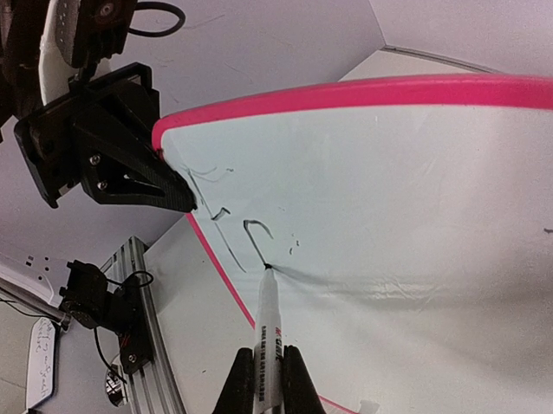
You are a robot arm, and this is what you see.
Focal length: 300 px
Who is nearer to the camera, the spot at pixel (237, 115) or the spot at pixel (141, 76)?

the spot at pixel (237, 115)

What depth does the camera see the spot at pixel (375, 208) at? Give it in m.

0.084 m

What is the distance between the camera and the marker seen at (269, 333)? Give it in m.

0.098 m

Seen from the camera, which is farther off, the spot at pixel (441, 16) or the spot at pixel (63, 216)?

the spot at pixel (63, 216)

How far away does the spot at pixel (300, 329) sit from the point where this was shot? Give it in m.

0.171 m

